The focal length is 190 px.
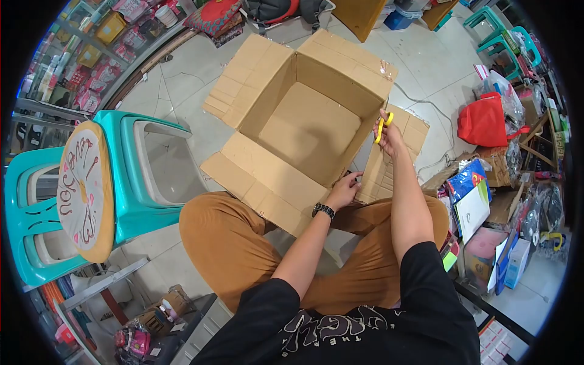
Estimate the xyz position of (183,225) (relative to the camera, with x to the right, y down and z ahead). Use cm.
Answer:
(-19.5, 7.3, 29.0)

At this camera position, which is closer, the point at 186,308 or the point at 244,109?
the point at 244,109

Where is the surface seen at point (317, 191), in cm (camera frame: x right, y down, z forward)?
(7.4, 1.9, 52.5)

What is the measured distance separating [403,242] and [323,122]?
57.5 cm

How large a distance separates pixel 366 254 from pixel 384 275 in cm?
7.4

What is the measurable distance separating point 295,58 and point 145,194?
62.7cm

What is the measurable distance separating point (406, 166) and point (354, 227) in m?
0.24

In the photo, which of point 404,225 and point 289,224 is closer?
point 404,225

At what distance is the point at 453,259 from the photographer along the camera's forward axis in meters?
0.49

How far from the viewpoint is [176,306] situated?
0.68 meters

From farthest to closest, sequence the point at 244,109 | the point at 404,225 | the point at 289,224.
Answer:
the point at 244,109, the point at 289,224, the point at 404,225

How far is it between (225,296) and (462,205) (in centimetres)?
87.5

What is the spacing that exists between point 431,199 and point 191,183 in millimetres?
894

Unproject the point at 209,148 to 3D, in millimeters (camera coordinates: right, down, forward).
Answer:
(-363, -164, 762)

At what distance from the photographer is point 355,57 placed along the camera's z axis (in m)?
0.50

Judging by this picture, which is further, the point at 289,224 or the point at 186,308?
the point at 186,308

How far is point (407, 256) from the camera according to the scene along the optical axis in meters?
0.26

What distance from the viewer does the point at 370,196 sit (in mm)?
536

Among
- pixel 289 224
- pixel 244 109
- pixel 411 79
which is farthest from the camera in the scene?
pixel 411 79

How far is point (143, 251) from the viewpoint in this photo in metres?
0.82

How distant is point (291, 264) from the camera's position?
0.33m

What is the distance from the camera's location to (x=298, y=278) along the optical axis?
0.32 meters

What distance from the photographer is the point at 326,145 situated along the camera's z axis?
0.73 meters
